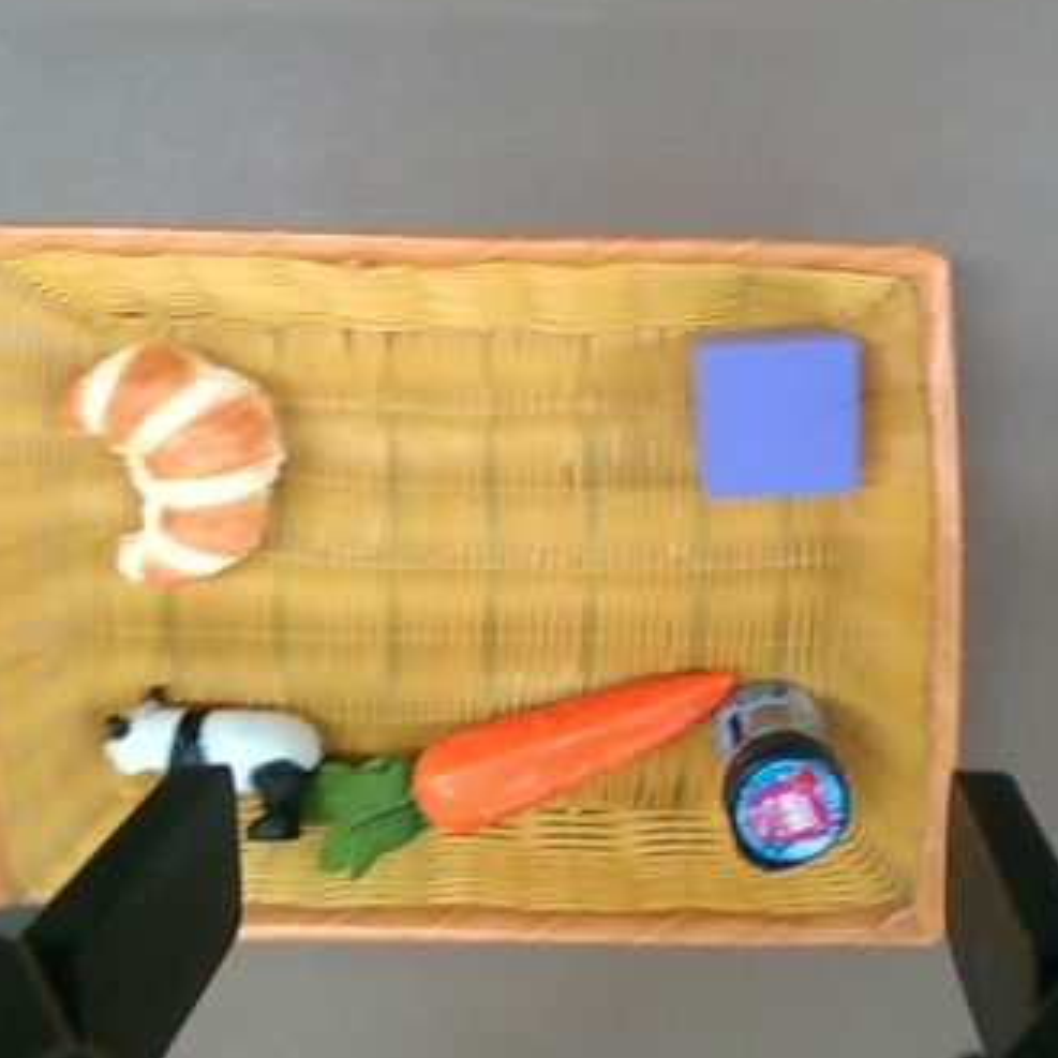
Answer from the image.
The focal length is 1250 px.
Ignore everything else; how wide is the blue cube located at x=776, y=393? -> approximately 6.3cm
